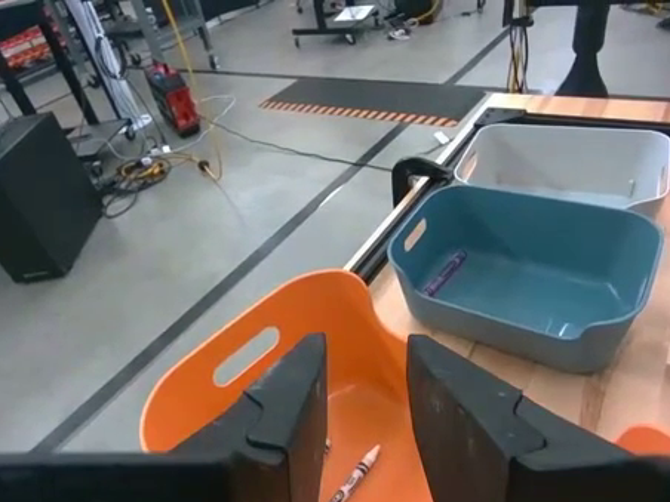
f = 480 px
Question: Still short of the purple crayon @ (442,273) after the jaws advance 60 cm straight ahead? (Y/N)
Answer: N

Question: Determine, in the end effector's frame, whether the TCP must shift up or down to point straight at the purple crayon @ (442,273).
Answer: down

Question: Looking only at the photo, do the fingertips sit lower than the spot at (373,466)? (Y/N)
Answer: N

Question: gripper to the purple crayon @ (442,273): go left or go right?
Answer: right

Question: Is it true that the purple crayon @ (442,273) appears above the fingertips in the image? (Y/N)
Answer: Y

